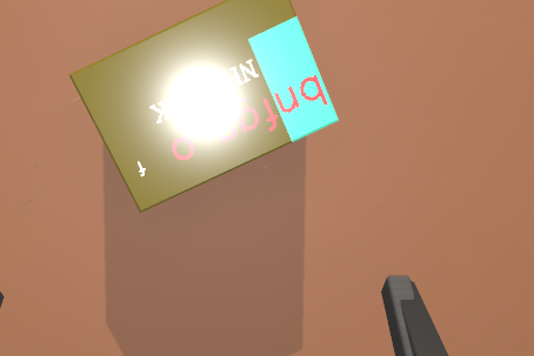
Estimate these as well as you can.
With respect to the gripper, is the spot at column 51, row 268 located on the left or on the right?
left
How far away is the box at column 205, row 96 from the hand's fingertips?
0.080m
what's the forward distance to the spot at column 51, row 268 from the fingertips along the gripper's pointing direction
0.073m
